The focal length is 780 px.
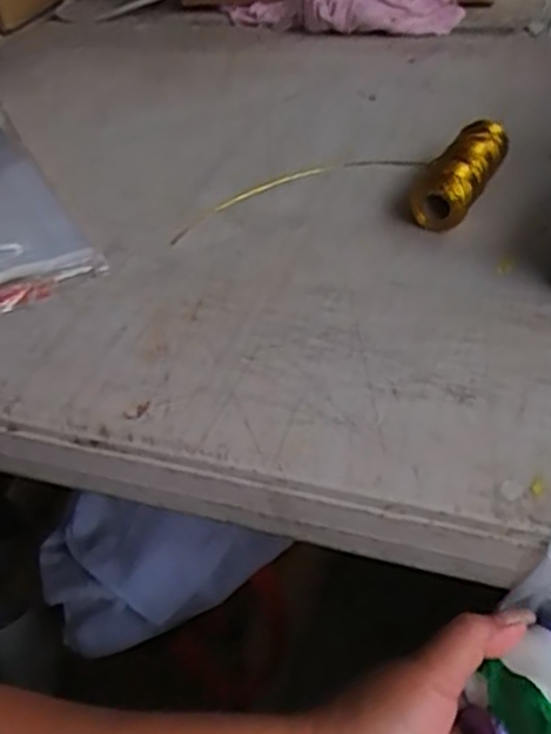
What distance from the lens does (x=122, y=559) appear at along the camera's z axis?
2.357ft

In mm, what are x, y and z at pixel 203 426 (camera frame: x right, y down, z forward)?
(-37, 30, 409)

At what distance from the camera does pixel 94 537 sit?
0.765 metres

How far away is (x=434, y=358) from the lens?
42.4 centimetres

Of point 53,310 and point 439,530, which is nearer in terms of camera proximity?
point 439,530

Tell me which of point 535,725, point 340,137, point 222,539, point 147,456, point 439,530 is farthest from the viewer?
point 222,539

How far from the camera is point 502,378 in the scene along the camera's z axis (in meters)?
0.408

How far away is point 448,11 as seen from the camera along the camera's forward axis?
0.797 metres

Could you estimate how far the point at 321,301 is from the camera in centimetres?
47.0

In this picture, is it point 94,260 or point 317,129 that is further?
point 317,129

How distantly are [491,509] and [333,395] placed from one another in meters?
0.101

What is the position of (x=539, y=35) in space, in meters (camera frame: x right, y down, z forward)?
(0.269, -0.337, 0.771)

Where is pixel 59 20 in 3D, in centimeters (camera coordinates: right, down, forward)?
(-26.0, -41.8, 93.0)

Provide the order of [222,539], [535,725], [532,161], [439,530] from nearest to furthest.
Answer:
[535,725]
[439,530]
[532,161]
[222,539]

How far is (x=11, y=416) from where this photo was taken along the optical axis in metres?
0.433

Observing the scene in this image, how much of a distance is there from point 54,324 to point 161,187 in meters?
0.160

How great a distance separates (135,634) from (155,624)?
22mm

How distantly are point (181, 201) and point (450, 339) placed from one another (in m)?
0.242

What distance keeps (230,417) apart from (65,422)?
0.298ft

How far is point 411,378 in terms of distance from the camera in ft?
1.357

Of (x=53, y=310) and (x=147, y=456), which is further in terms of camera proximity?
(x=53, y=310)

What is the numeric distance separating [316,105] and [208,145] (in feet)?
0.384

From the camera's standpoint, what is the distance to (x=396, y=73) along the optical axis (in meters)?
0.714
